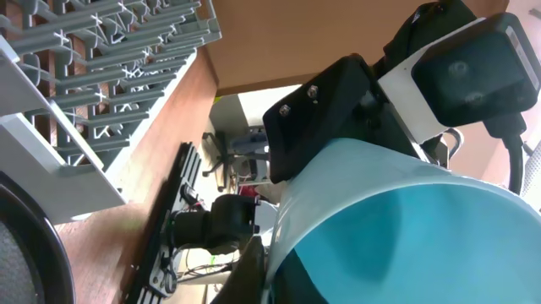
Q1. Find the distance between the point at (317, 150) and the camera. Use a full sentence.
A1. Along the camera's viewing axis, the point at (317, 150) is 0.123 m out.

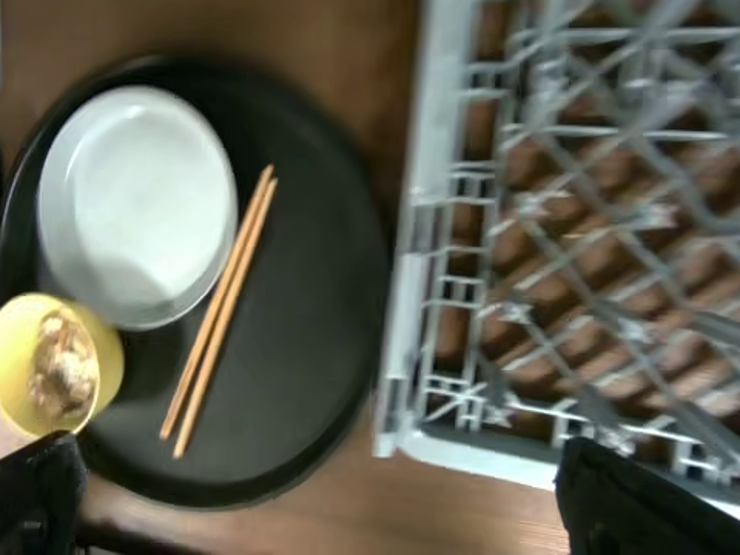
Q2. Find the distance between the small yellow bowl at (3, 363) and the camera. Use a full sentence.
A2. Along the camera's viewing axis, the small yellow bowl at (3, 363) is 0.402 m out.

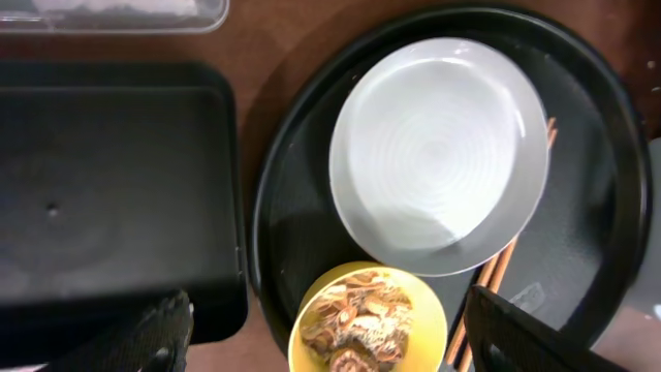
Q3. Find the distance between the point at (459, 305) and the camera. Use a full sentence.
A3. Along the camera's viewing axis, the point at (459, 305) is 0.308 m out.

